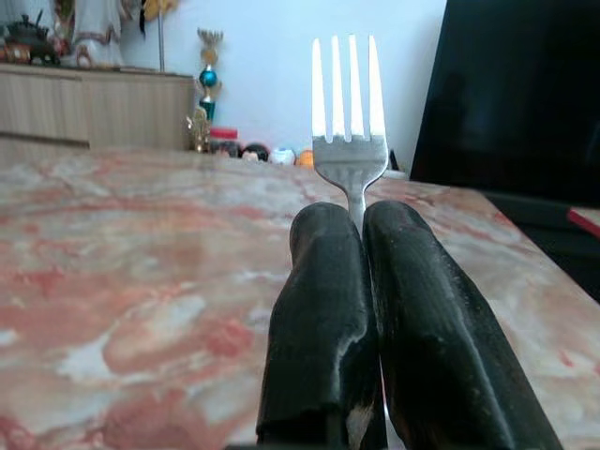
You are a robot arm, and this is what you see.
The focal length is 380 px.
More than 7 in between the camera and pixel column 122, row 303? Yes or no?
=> yes
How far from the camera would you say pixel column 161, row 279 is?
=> 0.355 m
